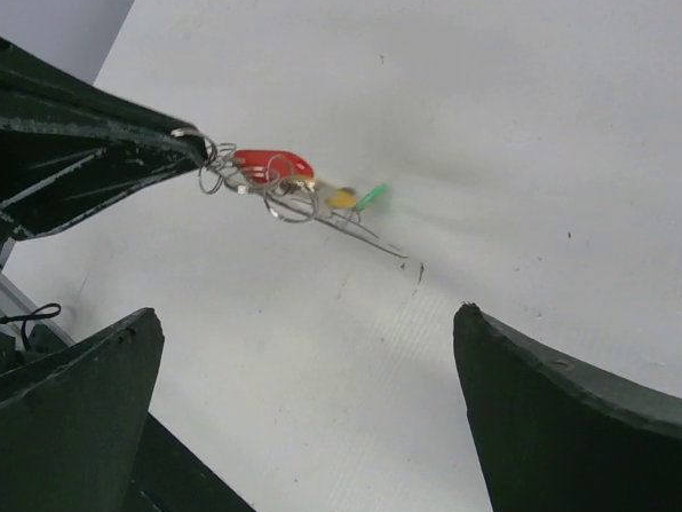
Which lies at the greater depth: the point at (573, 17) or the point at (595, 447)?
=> the point at (573, 17)
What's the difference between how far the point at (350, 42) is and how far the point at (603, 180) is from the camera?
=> 145 mm
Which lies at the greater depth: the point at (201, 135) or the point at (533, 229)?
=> the point at (533, 229)
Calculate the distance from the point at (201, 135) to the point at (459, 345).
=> 127 mm
